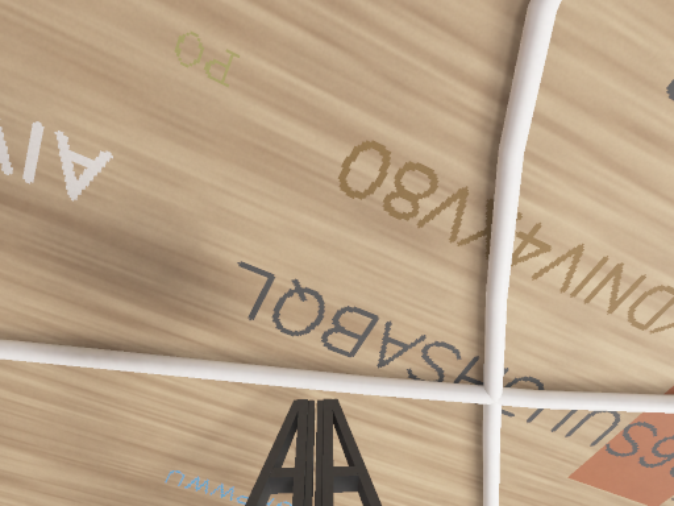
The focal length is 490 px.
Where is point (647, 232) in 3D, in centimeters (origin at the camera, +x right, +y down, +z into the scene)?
(9.2, -0.6, 14.4)

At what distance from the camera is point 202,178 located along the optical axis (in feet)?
0.44

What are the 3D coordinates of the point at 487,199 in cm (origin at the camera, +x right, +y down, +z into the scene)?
(4.3, -1.5, 13.8)

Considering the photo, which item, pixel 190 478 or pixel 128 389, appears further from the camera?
pixel 190 478

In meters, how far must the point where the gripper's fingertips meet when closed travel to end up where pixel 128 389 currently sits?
0.07

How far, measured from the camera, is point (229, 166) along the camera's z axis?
0.13 m

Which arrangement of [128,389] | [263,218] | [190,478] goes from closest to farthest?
[263,218]
[128,389]
[190,478]

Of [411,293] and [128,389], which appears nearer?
[411,293]

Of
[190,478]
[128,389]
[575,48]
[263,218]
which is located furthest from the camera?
[190,478]

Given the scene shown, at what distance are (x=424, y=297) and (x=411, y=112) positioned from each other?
2.32 inches

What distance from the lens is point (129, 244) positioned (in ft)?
0.47

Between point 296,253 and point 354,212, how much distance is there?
0.072 ft

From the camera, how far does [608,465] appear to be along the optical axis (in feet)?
0.65

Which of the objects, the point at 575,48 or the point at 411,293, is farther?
the point at 411,293

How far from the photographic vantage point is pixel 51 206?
13.8cm

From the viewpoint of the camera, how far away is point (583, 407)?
0.566 ft

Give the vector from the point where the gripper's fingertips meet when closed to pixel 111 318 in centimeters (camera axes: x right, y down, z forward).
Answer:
(-6.7, -2.5, 1.2)

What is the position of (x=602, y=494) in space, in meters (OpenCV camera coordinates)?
(0.113, 0.103, 0.209)

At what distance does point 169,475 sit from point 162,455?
0.041ft

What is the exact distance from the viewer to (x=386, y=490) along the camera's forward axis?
0.675 feet

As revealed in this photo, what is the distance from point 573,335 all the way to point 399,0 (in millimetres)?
119

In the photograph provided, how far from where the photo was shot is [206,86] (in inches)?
4.81

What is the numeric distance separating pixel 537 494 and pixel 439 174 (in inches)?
6.13

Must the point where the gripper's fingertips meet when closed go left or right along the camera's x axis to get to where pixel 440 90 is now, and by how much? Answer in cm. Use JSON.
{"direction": "right", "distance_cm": 3.2}

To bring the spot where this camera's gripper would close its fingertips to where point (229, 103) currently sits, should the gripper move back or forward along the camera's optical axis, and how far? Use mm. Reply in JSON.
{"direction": "back", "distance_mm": 22}

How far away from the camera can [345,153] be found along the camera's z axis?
131 mm
